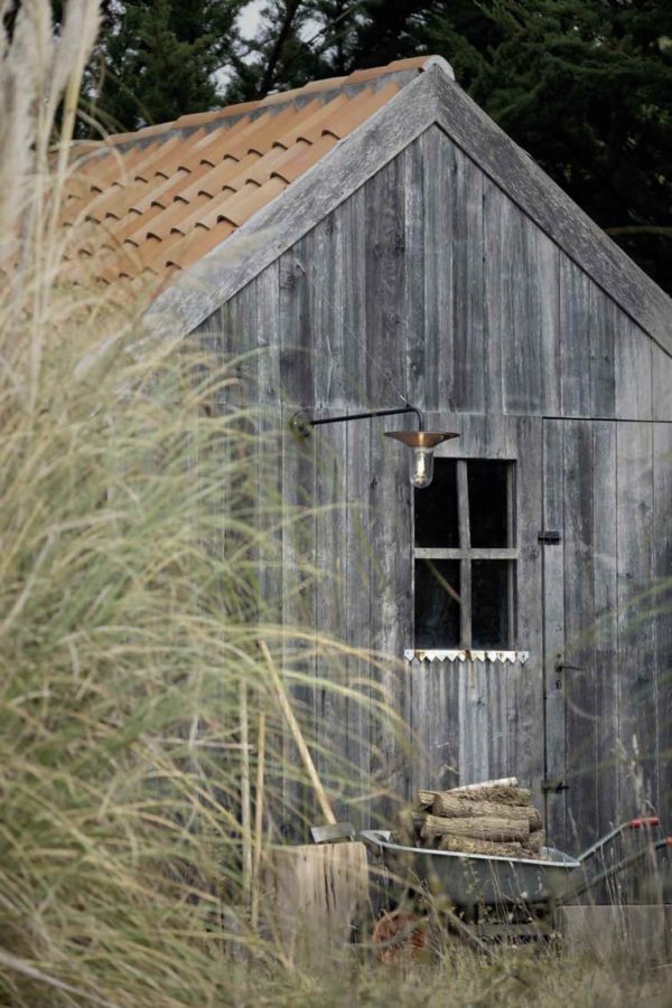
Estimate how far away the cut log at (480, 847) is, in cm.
1403.9
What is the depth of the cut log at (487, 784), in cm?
1536.7
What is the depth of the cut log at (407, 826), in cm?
1426.6
